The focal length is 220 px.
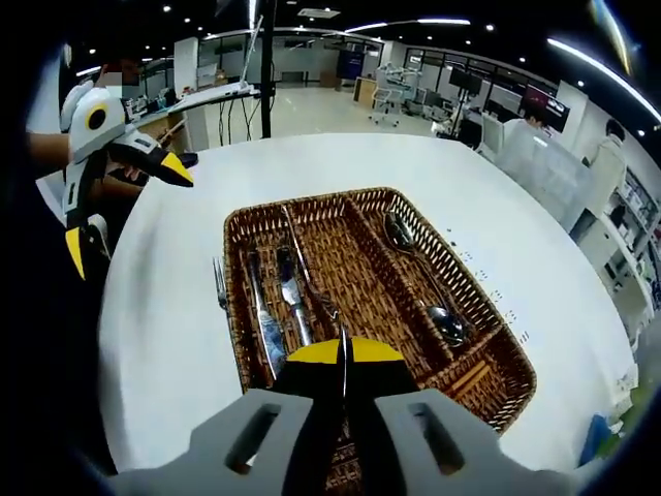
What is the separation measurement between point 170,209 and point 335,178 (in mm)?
335

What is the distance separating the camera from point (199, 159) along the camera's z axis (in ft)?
1.488

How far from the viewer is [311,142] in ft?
1.816

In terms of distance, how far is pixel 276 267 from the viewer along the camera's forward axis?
10.09 inches

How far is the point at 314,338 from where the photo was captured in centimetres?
20.0

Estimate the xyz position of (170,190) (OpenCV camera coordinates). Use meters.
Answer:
(-0.373, -0.111, 0.355)

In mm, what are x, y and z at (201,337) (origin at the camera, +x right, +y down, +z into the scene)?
(-152, 103, 183)

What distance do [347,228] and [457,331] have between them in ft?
0.659

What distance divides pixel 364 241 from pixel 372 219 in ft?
0.225

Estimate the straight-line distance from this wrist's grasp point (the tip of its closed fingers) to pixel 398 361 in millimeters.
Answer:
48

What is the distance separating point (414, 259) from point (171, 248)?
0.358 metres

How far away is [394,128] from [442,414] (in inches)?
148.38

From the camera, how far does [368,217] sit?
0.336m

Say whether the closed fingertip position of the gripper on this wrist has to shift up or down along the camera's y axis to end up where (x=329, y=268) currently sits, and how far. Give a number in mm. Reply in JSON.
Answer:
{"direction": "up", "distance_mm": 23}

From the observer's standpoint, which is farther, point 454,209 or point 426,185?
point 426,185

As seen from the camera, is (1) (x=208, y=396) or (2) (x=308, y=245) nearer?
(1) (x=208, y=396)

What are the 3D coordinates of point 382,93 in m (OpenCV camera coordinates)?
(0.713, -2.645, 3.200)

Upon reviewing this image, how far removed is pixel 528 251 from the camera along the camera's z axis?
344 mm

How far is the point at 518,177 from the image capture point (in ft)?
2.080

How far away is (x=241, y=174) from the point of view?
407 mm

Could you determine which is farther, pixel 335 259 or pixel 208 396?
pixel 335 259

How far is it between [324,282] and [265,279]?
0.070 metres

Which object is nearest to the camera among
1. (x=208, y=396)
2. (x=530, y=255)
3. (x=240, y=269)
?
(x=208, y=396)

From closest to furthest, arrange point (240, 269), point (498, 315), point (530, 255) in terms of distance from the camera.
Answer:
point (498, 315) < point (240, 269) < point (530, 255)

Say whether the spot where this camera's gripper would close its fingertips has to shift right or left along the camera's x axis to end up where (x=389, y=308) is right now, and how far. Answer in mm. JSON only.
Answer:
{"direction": "right", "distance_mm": 41}

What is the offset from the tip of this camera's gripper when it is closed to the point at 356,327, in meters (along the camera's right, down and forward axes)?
(0.003, 0.033, 0.086)

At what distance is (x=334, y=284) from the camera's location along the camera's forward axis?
0.816 ft
